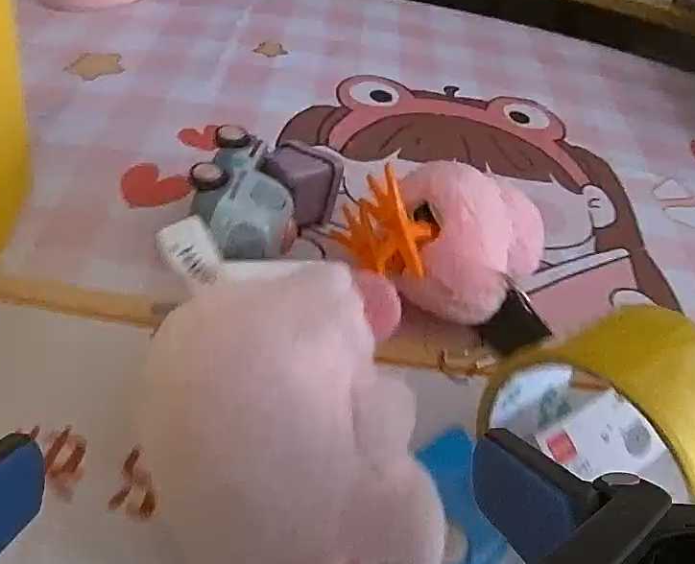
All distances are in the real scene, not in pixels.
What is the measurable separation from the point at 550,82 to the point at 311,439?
1.256ft

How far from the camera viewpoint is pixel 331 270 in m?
0.186

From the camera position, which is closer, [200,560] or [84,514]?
[200,560]

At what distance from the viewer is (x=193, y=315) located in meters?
0.184

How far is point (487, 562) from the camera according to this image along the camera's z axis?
20.1cm

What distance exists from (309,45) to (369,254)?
24.0cm

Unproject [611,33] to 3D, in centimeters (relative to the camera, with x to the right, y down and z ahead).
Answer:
(23.2, -21.1, 56.3)

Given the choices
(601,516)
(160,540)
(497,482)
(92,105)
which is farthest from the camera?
(92,105)

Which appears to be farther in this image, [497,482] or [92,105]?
[92,105]

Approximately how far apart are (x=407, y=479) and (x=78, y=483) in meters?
0.109

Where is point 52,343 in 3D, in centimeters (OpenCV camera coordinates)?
(-11.0, 2.4, 25.2)

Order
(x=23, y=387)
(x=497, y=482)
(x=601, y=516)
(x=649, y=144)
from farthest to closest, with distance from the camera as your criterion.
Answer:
(x=649, y=144) > (x=23, y=387) > (x=497, y=482) > (x=601, y=516)

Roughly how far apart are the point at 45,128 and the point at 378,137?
180 millimetres

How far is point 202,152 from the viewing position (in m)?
0.350

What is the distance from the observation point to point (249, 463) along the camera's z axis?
0.165m

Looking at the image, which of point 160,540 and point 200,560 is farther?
point 160,540

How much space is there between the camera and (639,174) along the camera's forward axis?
40.9 cm

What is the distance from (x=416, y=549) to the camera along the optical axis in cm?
17.0

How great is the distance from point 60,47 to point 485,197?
297 millimetres

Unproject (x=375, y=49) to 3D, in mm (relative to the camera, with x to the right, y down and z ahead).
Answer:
(21, -156, 465)

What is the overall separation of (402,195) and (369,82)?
183 millimetres

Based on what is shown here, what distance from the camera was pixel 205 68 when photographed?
0.412 metres

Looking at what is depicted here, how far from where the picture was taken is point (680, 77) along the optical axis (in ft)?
1.737
